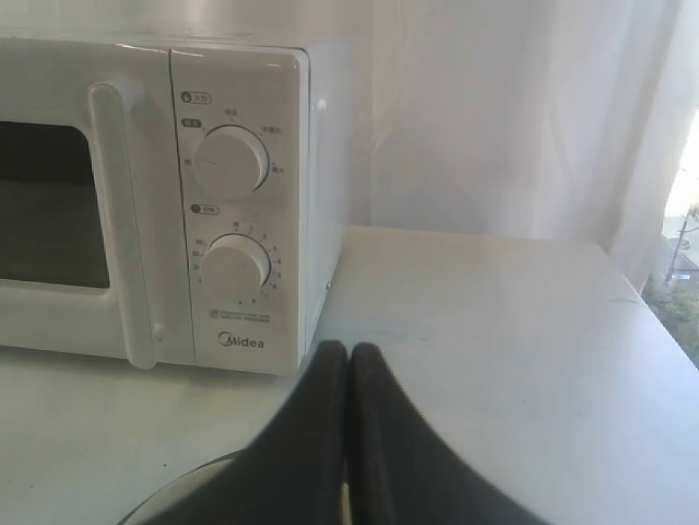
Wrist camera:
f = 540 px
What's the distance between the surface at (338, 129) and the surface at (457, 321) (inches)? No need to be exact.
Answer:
9 inches
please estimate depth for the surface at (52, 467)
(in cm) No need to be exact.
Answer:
35 centimeters
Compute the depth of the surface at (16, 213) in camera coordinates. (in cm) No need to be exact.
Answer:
39 centimeters
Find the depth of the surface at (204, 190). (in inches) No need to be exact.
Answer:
14 inches
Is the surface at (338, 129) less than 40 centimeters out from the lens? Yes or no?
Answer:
No
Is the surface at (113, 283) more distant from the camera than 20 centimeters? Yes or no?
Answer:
Yes
